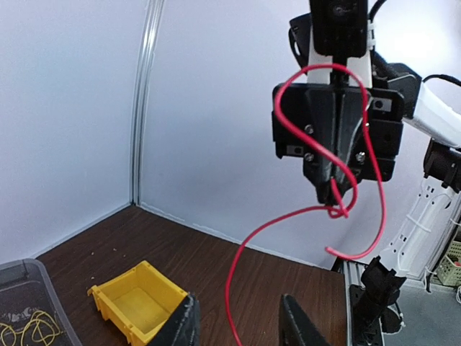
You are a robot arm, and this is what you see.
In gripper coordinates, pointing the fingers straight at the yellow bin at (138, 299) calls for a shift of 7.8 in left and 11.8 in down.
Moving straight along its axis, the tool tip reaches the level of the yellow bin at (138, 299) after 8.5 in.
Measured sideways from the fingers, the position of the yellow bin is 7.8 in left.
